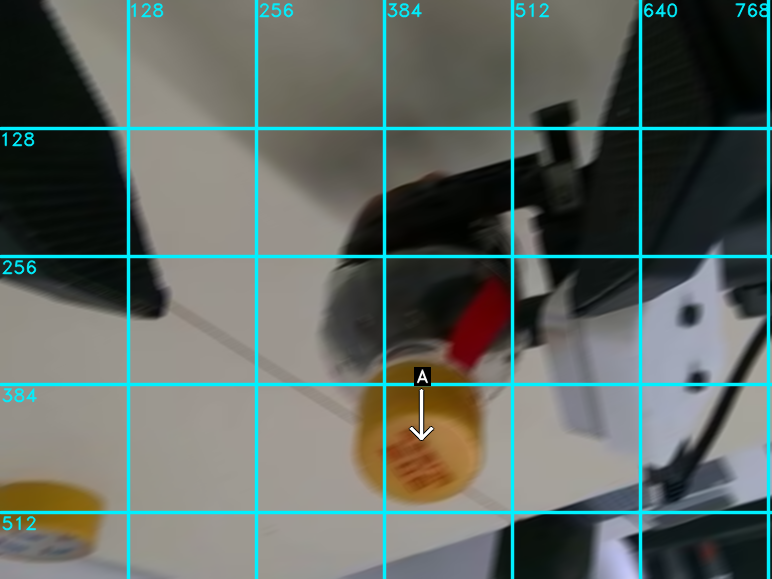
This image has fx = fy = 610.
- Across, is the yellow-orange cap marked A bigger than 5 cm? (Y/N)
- N
